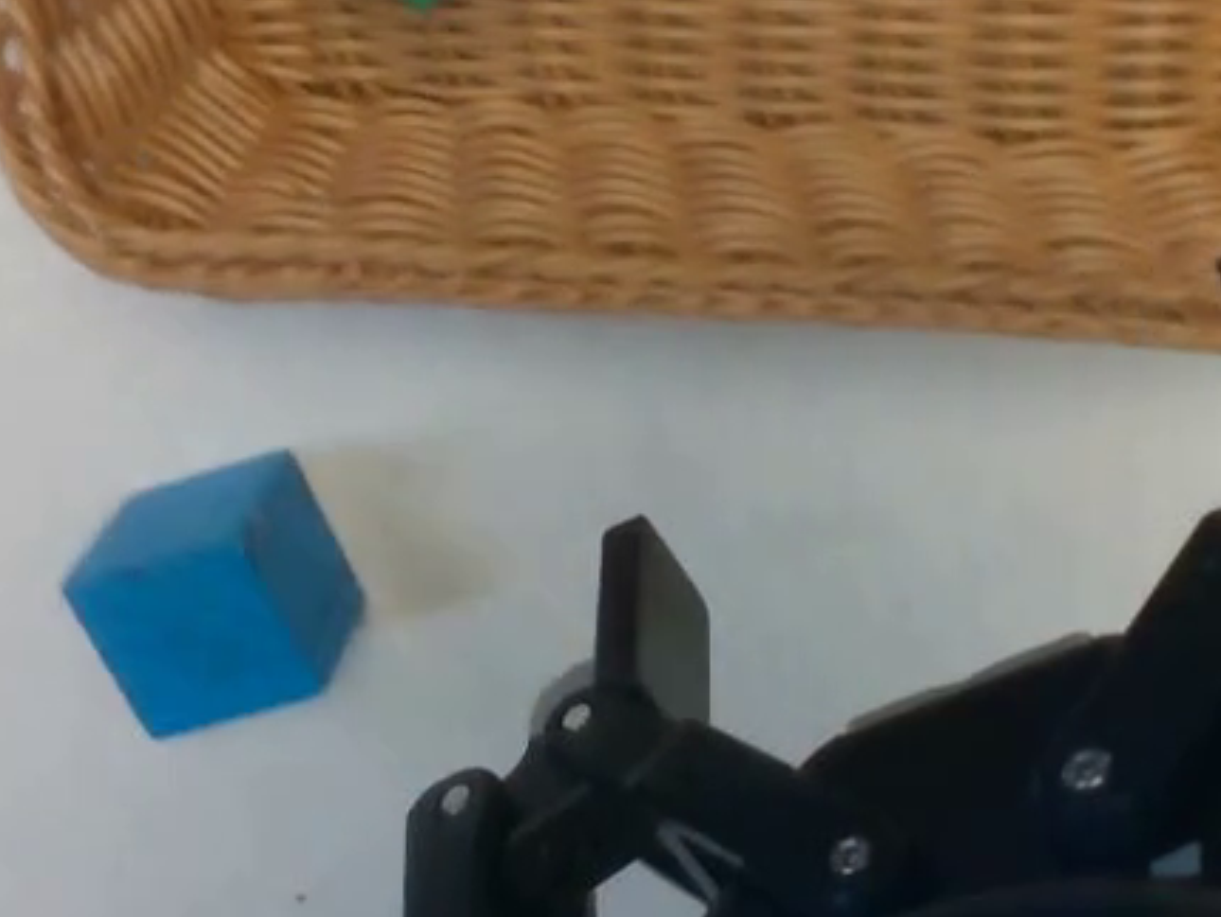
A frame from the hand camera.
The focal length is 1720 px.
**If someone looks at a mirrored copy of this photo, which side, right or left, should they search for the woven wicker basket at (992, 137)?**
Left.

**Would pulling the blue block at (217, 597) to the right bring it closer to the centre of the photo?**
Yes.

